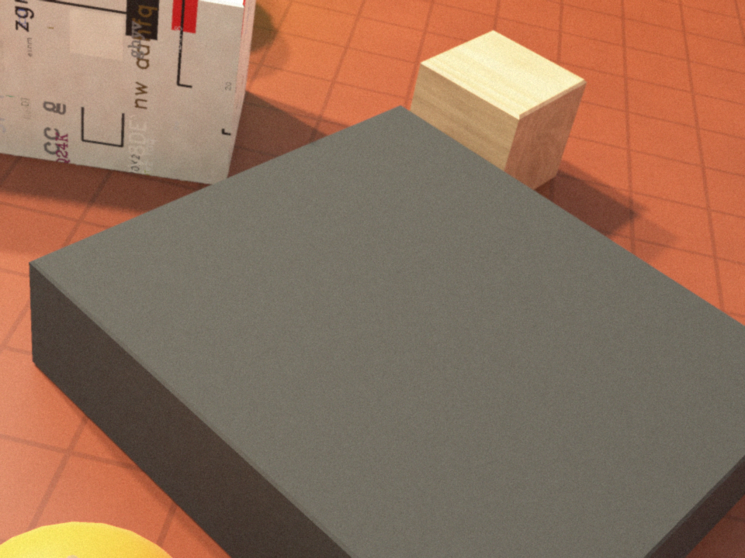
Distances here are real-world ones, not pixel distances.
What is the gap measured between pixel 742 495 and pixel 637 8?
338 millimetres

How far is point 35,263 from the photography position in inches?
12.14

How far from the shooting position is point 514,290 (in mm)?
335

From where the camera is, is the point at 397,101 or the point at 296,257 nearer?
the point at 296,257

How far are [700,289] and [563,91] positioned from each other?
3.54 inches

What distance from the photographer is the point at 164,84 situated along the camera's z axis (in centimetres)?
38.9

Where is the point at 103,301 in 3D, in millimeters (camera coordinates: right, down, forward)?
(-72, 6, 301)

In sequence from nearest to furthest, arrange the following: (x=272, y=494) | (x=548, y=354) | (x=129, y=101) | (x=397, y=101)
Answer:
1. (x=272, y=494)
2. (x=548, y=354)
3. (x=129, y=101)
4. (x=397, y=101)

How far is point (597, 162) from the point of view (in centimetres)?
47.5

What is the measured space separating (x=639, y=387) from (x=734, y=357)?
0.04 meters

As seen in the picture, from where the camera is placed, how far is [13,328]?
34.4 cm

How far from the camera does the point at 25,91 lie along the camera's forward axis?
392 millimetres

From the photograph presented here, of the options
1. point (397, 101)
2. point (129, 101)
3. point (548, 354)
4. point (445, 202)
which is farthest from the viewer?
point (397, 101)

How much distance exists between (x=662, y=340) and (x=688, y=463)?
47mm

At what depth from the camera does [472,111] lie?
16.30 inches

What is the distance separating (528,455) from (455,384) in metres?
0.03

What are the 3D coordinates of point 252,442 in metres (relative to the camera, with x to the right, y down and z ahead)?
(-0.029, 0.040, 0.273)

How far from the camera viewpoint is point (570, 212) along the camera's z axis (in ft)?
1.45

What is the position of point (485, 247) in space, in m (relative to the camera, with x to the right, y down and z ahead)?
(0.035, -0.010, 0.348)

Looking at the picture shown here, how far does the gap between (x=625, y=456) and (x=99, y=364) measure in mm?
141

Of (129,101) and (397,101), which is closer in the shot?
(129,101)

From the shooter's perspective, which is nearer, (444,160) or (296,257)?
(296,257)

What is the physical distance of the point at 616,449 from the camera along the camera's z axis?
0.957 feet
